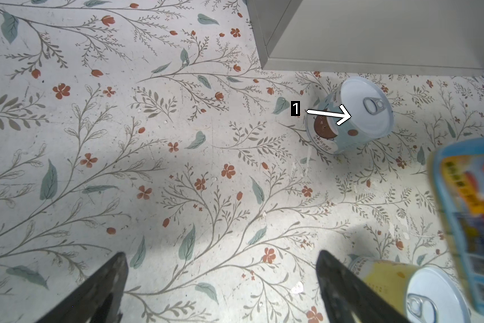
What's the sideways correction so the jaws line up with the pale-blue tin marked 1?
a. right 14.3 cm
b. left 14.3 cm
a
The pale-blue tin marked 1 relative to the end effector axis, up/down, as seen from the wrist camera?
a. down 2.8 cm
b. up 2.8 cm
b
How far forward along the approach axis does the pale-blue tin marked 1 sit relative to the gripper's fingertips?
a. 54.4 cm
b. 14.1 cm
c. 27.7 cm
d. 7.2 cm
b
